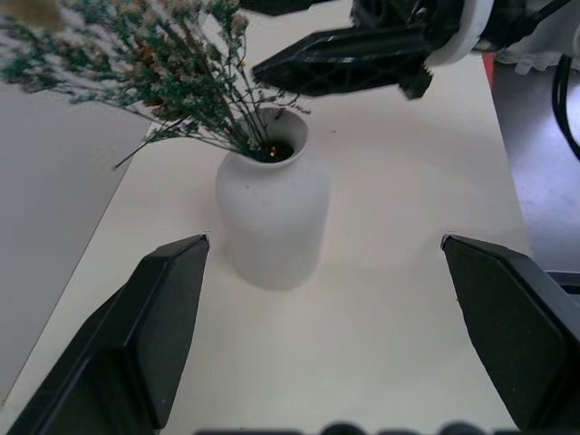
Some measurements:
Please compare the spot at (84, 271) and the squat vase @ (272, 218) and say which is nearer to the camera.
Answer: The squat vase @ (272, 218)
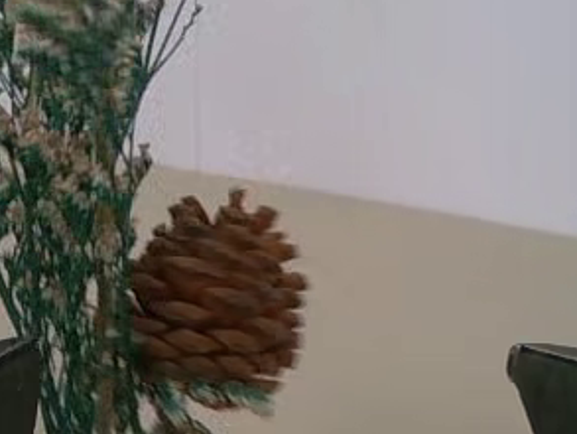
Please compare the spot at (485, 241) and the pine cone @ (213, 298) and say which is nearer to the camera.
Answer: The pine cone @ (213, 298)
